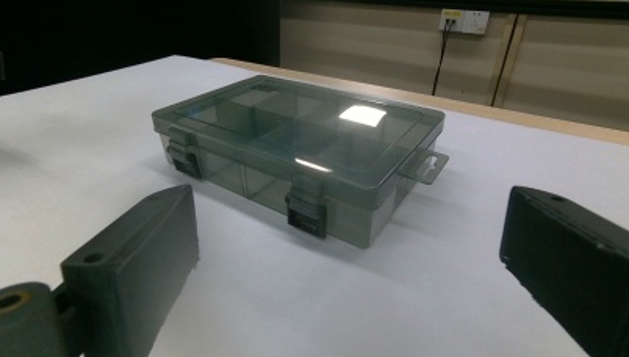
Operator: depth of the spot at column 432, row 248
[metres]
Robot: 0.207 m
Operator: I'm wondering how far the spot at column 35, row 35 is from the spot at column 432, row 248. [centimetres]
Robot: 99.7 cm
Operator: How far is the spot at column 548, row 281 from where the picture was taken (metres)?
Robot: 0.078 m
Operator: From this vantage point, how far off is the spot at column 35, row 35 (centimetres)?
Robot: 78.6 cm
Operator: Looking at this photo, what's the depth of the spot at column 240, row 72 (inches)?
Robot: 21.3 in
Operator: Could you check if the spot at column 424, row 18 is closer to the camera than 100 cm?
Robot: no
